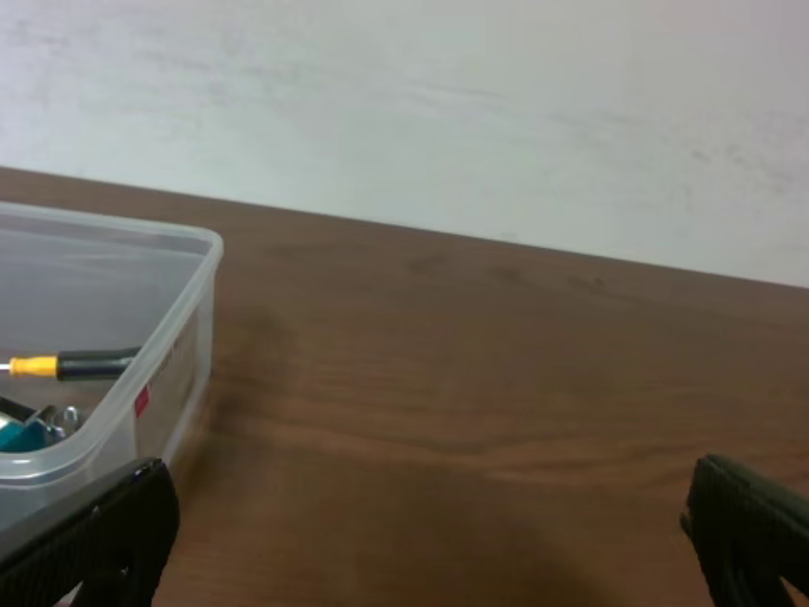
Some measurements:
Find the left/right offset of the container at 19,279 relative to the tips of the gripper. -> left: 24.6 centimetres
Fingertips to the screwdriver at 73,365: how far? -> 28.7 centimetres
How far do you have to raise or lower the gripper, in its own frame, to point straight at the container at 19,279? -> down: 5.3 centimetres
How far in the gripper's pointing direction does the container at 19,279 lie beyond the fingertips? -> 23.1 centimetres
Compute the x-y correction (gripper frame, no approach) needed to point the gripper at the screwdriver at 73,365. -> left: 19.7 centimetres and down: 8.8 centimetres
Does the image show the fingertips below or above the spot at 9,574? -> above
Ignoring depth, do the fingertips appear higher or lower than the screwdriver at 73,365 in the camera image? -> lower
